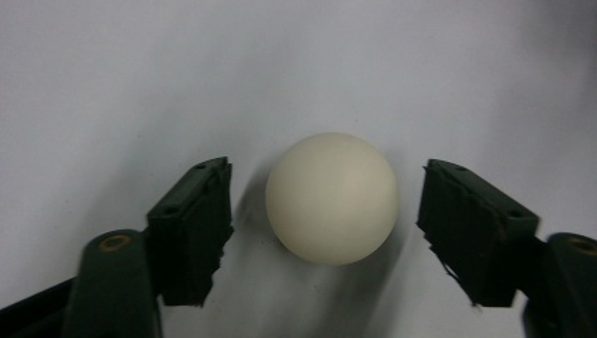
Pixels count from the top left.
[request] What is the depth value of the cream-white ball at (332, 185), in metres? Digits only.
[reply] 0.078
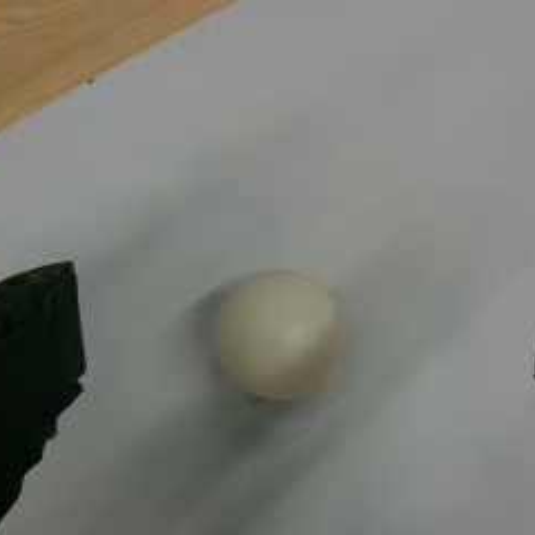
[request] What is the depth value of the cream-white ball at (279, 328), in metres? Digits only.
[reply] 0.136
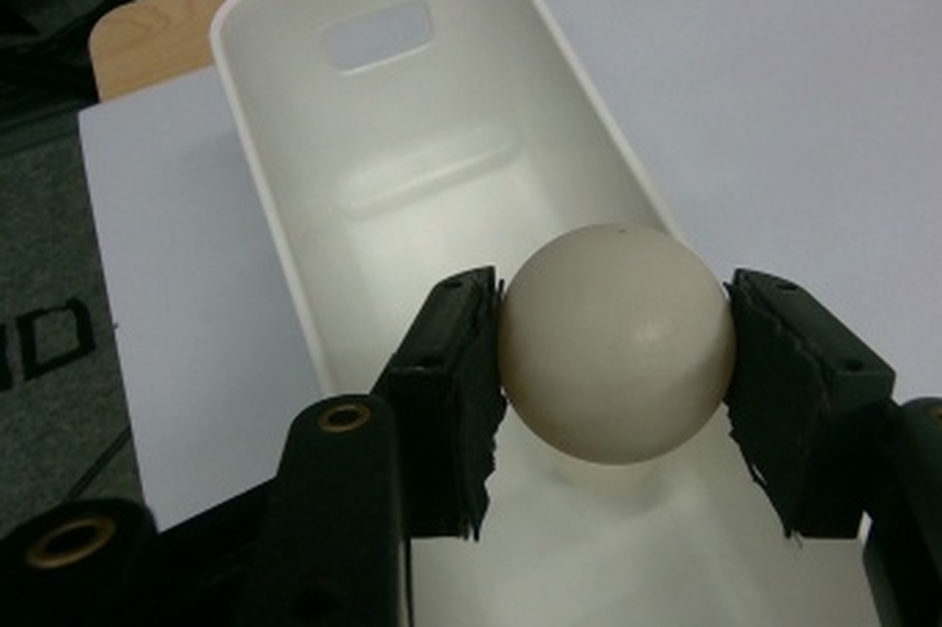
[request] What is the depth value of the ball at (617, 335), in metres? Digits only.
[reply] 0.087
